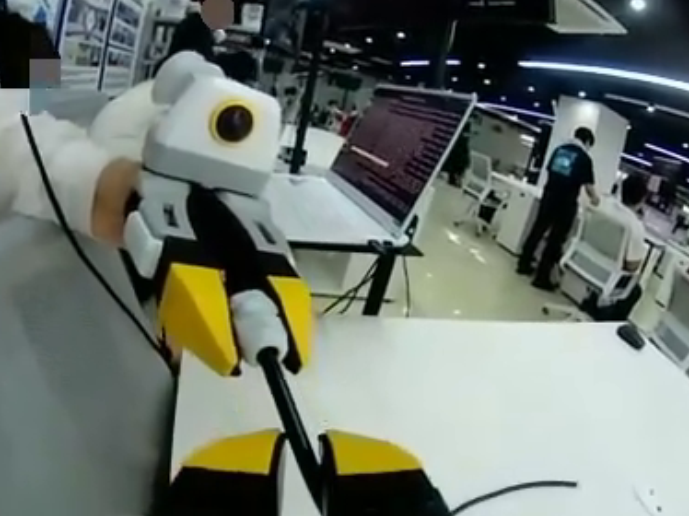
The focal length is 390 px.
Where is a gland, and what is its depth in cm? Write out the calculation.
Pixel: (258, 316)
Edge pixels: (237, 332), (281, 320)
Apparent size = √((281 - 237)² + (332 - 320)²) = 46 px
Physical size ≈ 1.8 cm
Distance from the camera = focal length · physical size / apparent size = 390 · 1.8 / 46 = 15.3 cm
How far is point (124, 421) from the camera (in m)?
0.304
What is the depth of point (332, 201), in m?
0.700
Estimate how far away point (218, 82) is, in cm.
19.1
